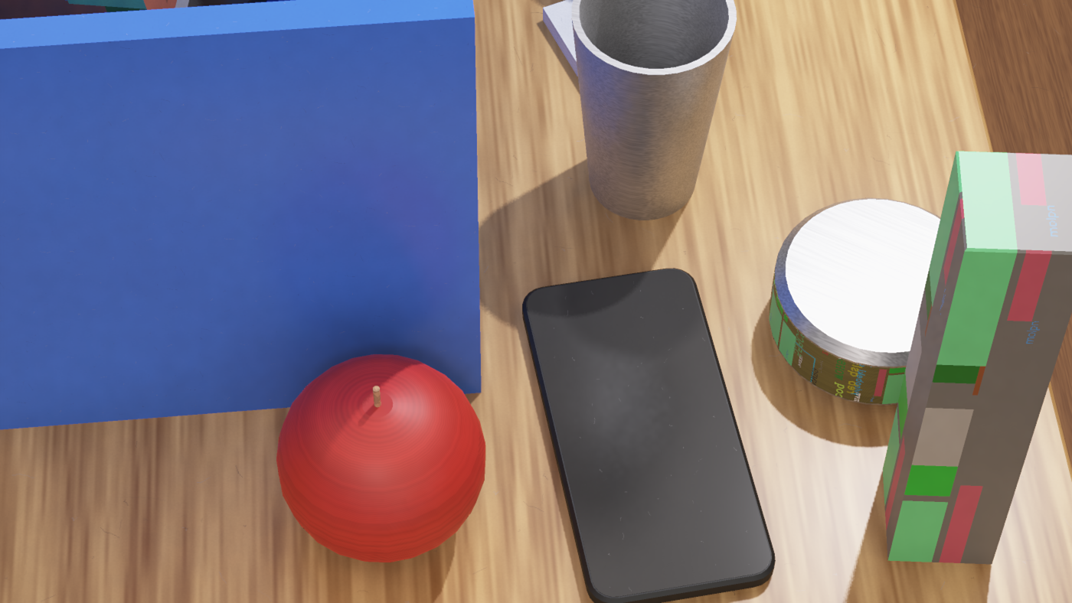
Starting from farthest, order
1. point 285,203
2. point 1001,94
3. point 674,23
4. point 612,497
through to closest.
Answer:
point 1001,94
point 674,23
point 612,497
point 285,203

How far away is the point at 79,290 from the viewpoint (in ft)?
2.929

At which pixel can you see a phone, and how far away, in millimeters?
(645, 439), 950 millimeters

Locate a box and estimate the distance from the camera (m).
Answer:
(979, 355), 0.816 m

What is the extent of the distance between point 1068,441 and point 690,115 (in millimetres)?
1087

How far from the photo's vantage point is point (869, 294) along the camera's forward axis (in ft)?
3.150

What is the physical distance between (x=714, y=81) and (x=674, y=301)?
94 mm

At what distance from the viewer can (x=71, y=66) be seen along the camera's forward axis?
31.34 inches

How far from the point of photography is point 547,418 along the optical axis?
3.153 ft

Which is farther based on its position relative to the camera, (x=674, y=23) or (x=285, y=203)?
(x=674, y=23)

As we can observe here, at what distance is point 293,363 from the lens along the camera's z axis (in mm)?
944

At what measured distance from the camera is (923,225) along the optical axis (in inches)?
38.63

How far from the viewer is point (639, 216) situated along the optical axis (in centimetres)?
102.4

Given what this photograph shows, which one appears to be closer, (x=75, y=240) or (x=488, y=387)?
(x=75, y=240)

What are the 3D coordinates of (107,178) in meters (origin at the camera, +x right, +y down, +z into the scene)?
(-0.150, -0.043, 0.843)

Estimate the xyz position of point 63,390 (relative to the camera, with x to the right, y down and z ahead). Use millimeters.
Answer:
(-185, 35, 943)

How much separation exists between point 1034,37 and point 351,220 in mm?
1476

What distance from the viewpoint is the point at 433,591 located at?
91.8 centimetres

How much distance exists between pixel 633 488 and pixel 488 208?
157mm
